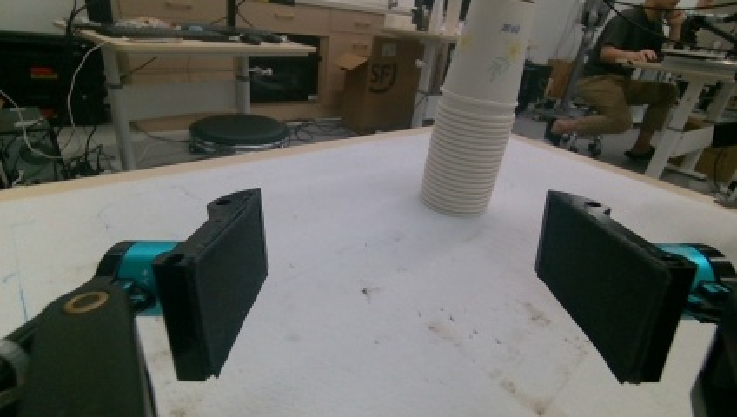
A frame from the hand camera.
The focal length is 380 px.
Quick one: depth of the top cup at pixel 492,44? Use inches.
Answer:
About 12.1 in
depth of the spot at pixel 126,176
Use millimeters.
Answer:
About 364 mm
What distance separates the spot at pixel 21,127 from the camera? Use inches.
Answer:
About 47.8 in
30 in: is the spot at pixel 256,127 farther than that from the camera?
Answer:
Yes
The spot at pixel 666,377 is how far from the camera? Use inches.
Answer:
About 8.6 in
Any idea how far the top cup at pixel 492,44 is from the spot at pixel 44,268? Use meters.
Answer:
About 0.359 m
